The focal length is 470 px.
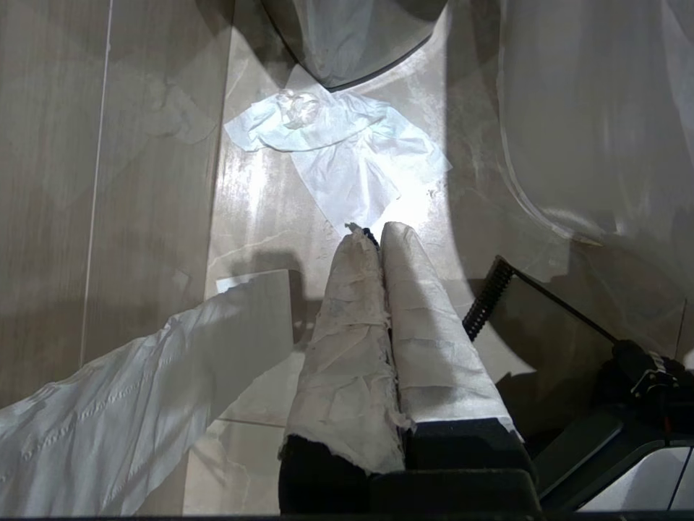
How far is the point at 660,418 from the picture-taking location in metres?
0.394

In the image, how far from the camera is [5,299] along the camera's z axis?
25.4 centimetres

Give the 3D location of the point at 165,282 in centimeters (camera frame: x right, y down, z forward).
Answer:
(-18.4, 2.2, 47.7)

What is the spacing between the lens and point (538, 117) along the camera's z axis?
0.527 metres

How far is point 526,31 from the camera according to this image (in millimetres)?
537

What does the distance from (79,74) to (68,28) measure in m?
0.027

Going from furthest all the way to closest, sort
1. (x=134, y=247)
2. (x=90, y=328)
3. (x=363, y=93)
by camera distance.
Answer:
(x=363, y=93) > (x=134, y=247) > (x=90, y=328)

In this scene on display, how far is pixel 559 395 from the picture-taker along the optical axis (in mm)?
622

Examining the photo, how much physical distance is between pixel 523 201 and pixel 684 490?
35.4cm

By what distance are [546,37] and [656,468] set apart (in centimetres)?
41.0

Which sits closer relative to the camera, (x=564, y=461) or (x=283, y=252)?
(x=564, y=461)

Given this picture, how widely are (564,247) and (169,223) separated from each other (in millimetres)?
485

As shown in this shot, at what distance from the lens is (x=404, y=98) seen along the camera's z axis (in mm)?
599

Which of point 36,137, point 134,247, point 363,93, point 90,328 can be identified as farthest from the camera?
point 363,93

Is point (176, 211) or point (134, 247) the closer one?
point (134, 247)

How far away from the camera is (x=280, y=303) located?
560mm

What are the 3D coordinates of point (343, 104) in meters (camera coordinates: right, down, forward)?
(-0.005, -0.192, 0.588)

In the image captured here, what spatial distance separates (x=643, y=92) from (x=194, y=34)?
1.312ft

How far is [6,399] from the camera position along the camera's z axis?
262 mm

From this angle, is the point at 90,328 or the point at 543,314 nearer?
the point at 90,328

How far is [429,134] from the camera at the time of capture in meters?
0.603

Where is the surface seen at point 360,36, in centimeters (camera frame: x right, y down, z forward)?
(1.4, -24.5, 52.0)

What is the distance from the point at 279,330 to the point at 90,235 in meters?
0.260
